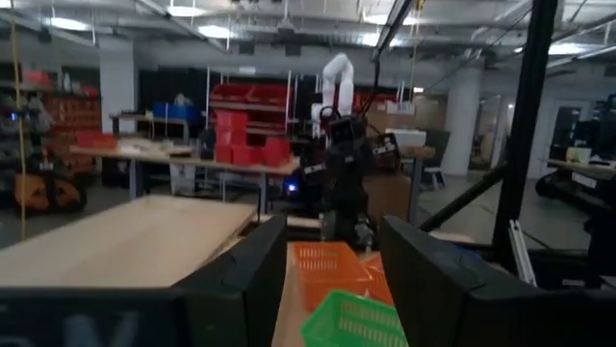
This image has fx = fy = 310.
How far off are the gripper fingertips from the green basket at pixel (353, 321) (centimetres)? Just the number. 37.9
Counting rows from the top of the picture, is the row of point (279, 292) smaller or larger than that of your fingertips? larger
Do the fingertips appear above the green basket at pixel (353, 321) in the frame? yes
